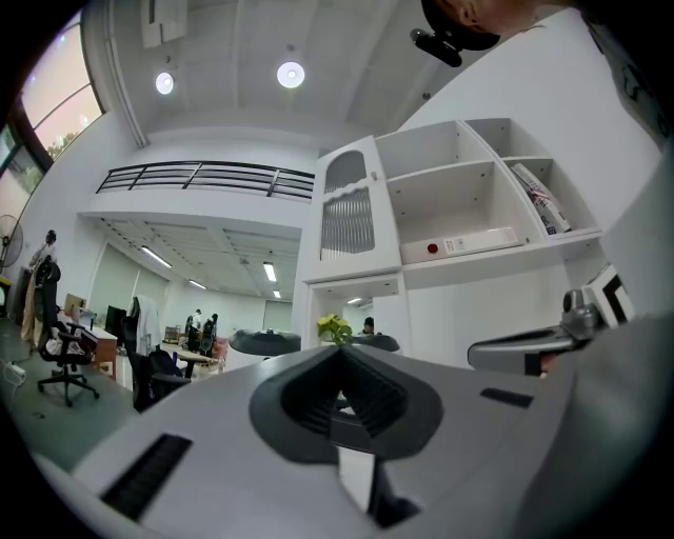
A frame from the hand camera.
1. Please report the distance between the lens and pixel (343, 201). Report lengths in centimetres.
54.0
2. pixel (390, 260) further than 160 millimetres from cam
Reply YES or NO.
YES
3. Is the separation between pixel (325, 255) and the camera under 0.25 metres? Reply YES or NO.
NO
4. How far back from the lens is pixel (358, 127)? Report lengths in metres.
3.239
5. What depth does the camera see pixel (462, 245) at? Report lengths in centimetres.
32.5
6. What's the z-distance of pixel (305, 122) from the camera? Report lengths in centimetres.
288.1
